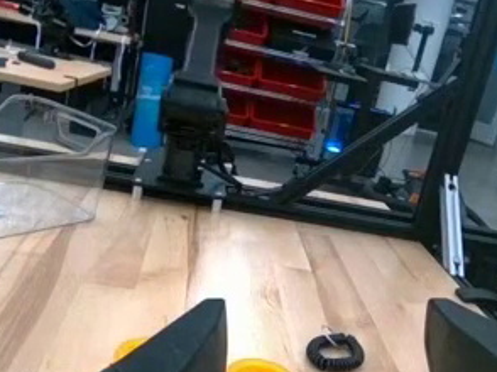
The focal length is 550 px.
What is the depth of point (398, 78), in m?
3.55
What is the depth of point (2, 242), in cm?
53.3
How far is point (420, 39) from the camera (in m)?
4.21
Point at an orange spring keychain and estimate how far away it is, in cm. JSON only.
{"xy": [254, 367], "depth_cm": 42.2}
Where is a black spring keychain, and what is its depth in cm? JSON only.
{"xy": [333, 339], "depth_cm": 48.1}
